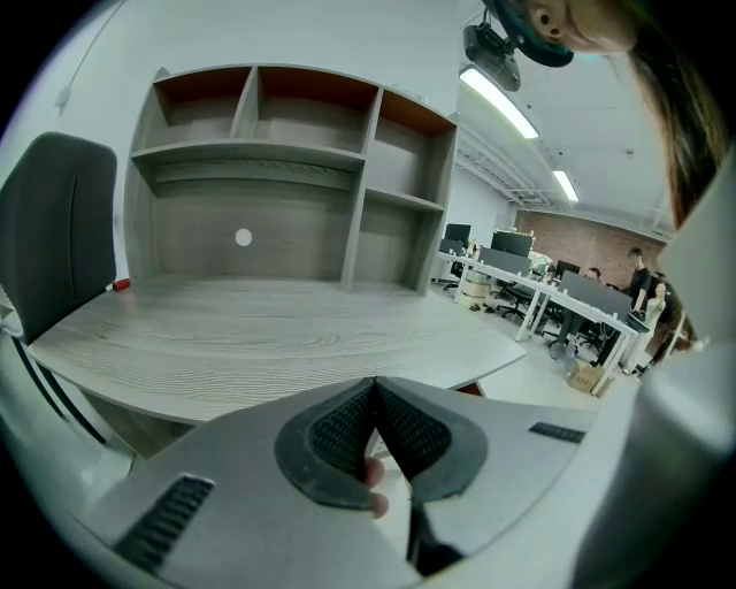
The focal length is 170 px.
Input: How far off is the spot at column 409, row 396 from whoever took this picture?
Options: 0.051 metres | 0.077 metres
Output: 0.077 metres
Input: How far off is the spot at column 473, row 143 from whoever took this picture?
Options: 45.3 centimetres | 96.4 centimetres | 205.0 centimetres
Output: 205.0 centimetres
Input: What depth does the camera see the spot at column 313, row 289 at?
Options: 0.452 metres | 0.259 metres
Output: 0.452 metres
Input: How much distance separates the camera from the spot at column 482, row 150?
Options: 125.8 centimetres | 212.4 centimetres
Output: 212.4 centimetres
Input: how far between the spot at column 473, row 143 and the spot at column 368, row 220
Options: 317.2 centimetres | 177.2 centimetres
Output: 317.2 centimetres
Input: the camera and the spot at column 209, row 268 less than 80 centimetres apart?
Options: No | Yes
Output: Yes
